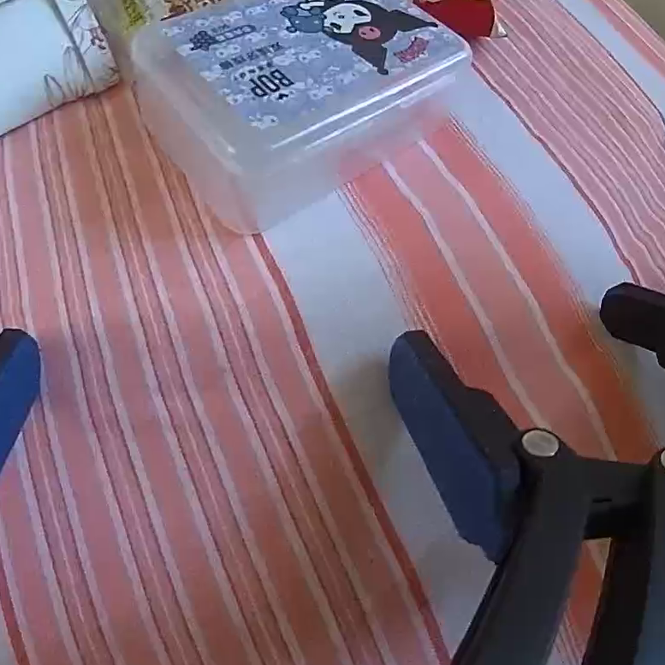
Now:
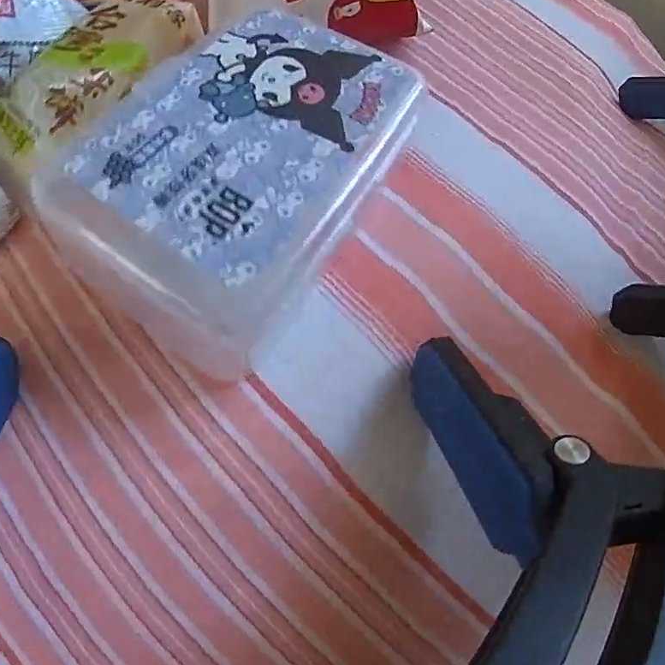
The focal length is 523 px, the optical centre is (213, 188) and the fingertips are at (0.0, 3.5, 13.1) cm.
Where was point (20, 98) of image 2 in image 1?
out of view
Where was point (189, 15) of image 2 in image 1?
out of view
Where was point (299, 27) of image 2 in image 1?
out of view
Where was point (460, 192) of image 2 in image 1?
[491, 168]
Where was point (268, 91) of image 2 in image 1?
[335, 22]
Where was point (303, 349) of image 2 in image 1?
[309, 231]
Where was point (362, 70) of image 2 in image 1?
[418, 29]
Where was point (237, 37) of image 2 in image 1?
out of view
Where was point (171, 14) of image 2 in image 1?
out of view
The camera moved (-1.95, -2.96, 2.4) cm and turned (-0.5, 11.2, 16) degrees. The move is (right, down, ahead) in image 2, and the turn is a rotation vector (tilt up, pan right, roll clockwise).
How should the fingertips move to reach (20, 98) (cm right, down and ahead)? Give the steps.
Same point in image 1: out of view, so can't triangulate
Depth ≈ 13.0 cm
Right of the camera ≈ -5.1 cm
Down from the camera ≈ -2.4 cm
From the fingertips = (right, down, depth) − fingertips = (-5.1, -2.4, 13.0) − (0.0, 3.5, 13.1) = (-5.1, -5.9, -0.1) cm
Would the fingertips close on that exact spot? no
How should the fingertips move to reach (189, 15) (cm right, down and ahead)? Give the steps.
Same point in image 1: out of view, so can't triangulate
Depth ≈ 15.2 cm
Right of the camera ≈ -0.7 cm
Down from the camera ≈ -5.2 cm
From the fingertips = (right, down, depth) − fingertips = (-0.7, -5.2, 15.2) − (0.0, 3.5, 13.1) = (-0.7, -8.7, 2.1) cm
Would the fingertips close on that exact spot? no
